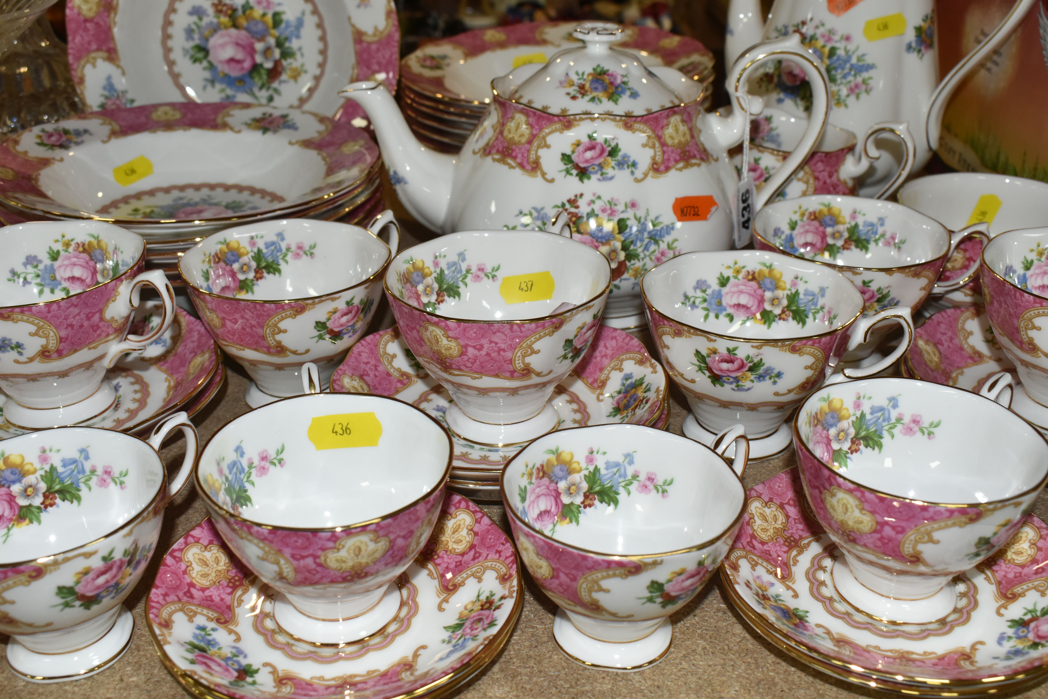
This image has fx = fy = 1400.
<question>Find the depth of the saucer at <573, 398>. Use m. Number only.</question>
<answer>0.641</answer>
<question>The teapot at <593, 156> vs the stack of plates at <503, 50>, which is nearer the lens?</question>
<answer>teapot</answer>
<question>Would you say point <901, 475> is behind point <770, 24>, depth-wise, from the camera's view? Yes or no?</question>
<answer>No.</answer>
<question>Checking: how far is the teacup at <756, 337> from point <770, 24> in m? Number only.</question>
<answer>0.224</answer>
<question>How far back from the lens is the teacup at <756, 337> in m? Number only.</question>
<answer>0.656</answer>
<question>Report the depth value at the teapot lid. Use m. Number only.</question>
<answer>0.651</answer>
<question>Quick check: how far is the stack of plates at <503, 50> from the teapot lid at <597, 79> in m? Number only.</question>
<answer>0.262</answer>
